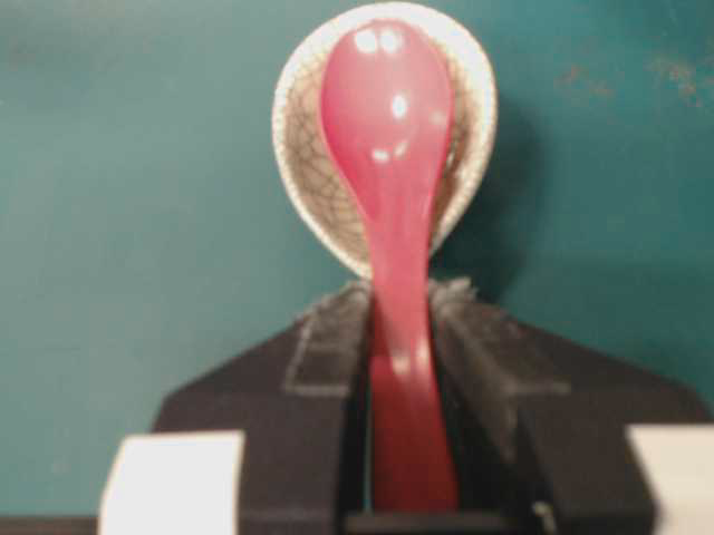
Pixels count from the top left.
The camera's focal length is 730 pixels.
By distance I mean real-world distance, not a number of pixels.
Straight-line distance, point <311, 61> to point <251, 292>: 2.7 inches.
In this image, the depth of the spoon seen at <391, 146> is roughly 7.2 inches.
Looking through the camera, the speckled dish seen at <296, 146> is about 8.0 inches away.
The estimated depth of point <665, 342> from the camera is 7.3 inches.
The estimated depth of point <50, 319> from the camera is 8.4 inches.
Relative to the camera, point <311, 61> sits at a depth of 8.3 inches.
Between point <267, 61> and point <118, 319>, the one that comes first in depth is point <118, 319>.
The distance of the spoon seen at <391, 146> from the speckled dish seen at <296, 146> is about 1.3 inches.
